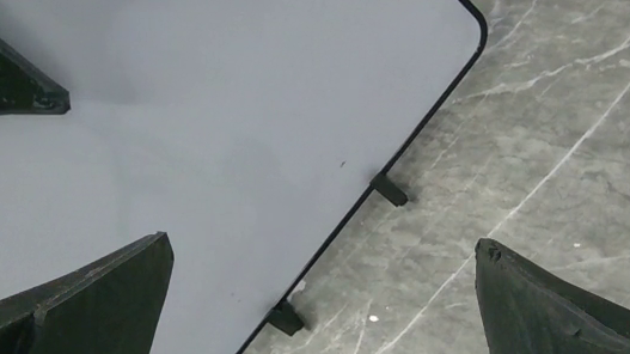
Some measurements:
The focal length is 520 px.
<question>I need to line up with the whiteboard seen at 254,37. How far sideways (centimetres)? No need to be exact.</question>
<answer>Close to 5 centimetres left.</answer>
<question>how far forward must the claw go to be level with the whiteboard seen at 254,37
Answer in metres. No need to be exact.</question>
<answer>Approx. 0.21 metres.</answer>
